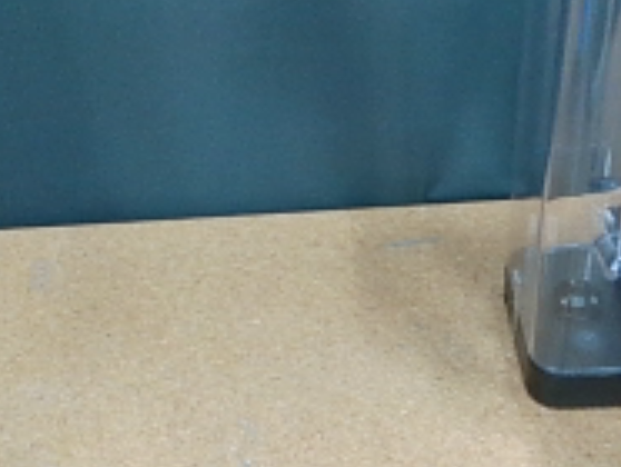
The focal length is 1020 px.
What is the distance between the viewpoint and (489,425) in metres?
0.61

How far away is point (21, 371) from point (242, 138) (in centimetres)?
22.7

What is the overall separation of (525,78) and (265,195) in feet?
0.91

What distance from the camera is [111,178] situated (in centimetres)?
77.1

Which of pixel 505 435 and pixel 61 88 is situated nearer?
pixel 505 435

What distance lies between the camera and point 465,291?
702 millimetres

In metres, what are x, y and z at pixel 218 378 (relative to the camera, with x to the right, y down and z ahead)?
(-0.058, 0.092, 0.649)

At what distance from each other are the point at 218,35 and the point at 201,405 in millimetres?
256

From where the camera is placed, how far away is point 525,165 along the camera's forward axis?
1.893 ft

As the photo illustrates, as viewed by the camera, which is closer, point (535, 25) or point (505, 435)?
point (535, 25)

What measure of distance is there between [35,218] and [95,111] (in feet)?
0.34

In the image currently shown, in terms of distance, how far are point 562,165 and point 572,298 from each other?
0.321 ft

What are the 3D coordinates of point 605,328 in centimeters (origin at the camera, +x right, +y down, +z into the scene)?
(17.2, 5.5, 58.8)

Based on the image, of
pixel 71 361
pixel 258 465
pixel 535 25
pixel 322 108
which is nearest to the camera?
pixel 535 25

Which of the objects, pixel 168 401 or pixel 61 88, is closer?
pixel 168 401

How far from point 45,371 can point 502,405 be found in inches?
11.37

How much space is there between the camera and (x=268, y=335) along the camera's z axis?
678mm

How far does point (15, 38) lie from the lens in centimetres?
70.7

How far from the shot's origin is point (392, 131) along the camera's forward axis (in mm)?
760

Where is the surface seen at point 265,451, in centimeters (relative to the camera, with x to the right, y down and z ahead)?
(-2.6, 12.8, 60.3)

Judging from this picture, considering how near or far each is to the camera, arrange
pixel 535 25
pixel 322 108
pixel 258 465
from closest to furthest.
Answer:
1. pixel 535 25
2. pixel 258 465
3. pixel 322 108

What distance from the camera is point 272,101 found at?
74.2cm

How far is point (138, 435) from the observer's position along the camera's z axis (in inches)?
24.34
